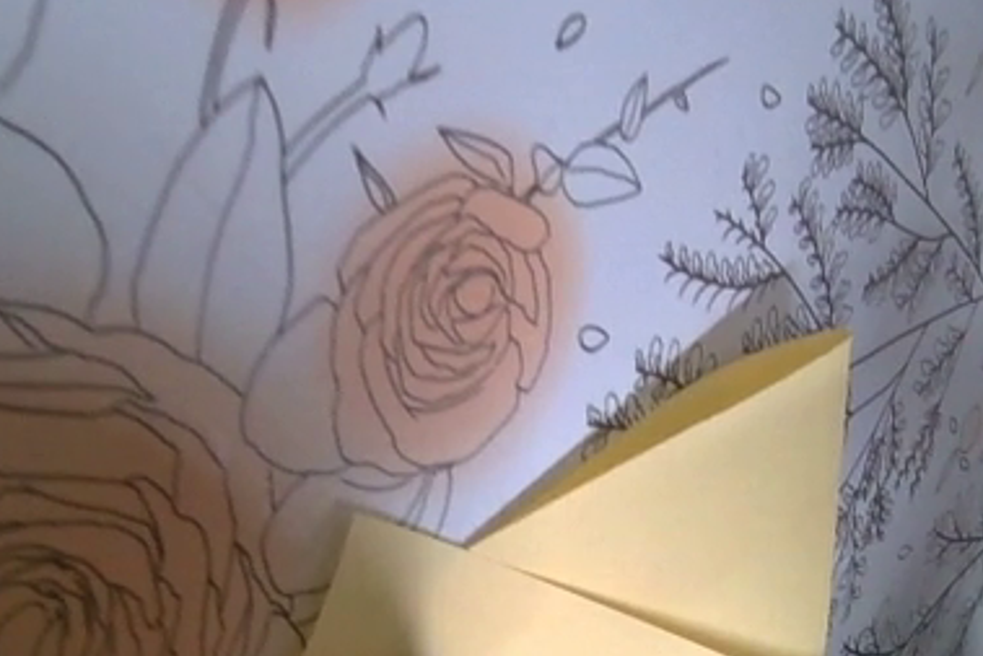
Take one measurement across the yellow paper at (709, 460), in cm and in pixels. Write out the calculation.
Actual size ≈ 3.4 cm
Opposite edges: (645, 619), (751, 357)
Apparent size = √((751 - 645)² + (619 - 357)²) = 283 px
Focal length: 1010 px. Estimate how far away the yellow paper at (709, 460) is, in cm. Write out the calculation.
Depth = focal length × actual size / apparent size = 1010 × 3.4 / 283 = 12.1 cm
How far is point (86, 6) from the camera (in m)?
0.061
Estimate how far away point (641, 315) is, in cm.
10.7
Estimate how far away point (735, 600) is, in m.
0.135
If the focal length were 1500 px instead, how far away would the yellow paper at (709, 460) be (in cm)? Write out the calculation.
Depth = focal length × actual size / apparent size = 1500 × 3.4 / 283 = 18.0 cm
